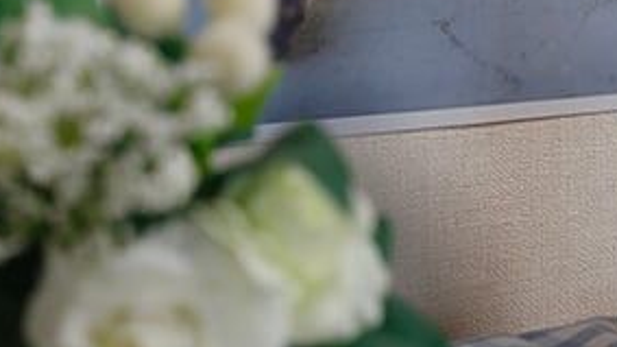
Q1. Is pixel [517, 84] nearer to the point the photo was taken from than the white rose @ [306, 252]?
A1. nope

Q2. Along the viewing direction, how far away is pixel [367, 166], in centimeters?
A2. 69.5 centimeters

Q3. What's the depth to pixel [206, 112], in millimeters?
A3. 392 millimeters

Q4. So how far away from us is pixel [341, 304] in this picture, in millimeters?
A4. 398 millimeters

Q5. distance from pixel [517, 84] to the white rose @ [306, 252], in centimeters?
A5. 34.0 centimeters

